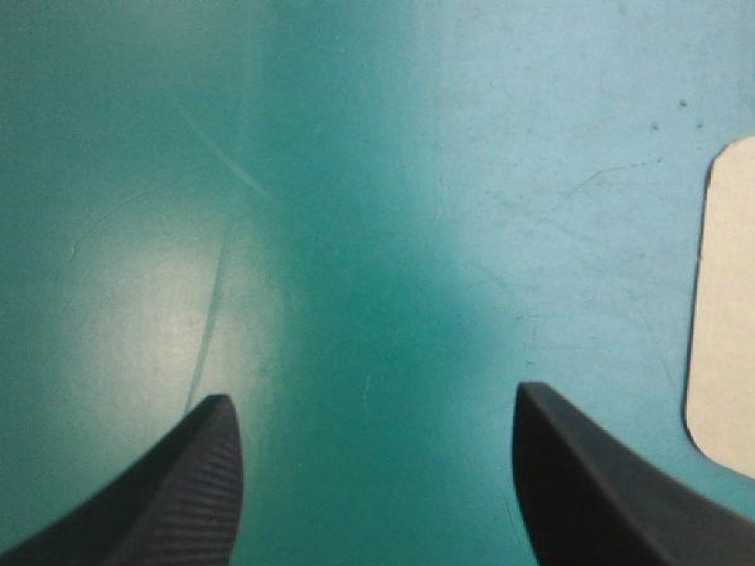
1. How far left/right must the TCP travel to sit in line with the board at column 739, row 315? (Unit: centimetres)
right by 14.2
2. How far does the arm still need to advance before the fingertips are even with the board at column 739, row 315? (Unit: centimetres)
11.8
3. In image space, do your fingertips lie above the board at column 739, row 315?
no
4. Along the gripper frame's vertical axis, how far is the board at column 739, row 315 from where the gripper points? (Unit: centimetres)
down by 3.0
